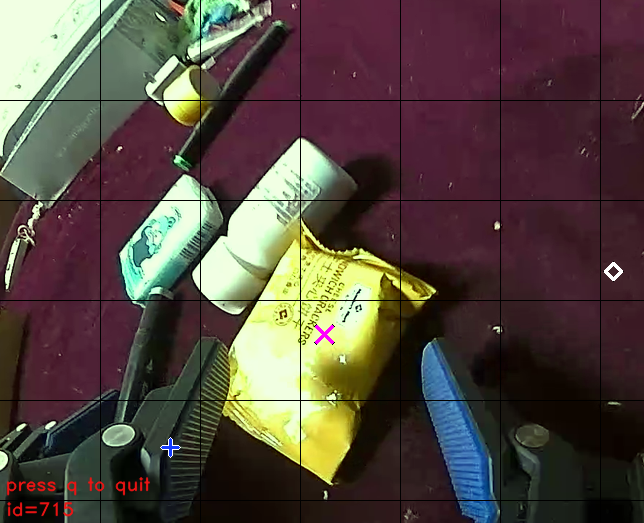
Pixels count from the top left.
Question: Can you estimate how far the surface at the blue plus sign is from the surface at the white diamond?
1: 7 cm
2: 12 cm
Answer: 2

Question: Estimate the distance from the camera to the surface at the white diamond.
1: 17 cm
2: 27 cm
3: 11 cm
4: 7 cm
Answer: 3

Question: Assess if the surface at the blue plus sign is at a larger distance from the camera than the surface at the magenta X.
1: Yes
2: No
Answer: 2

